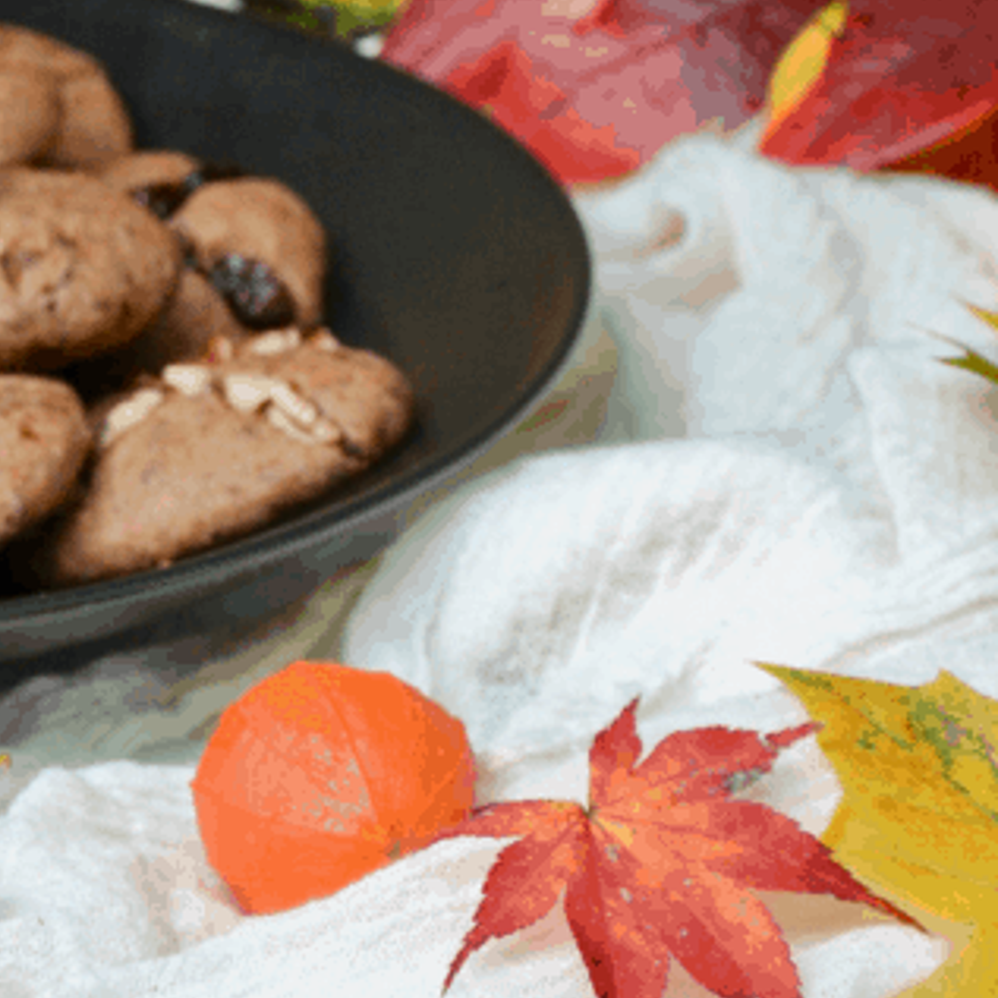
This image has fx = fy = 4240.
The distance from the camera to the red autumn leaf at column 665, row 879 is fifty-nine centimetres.
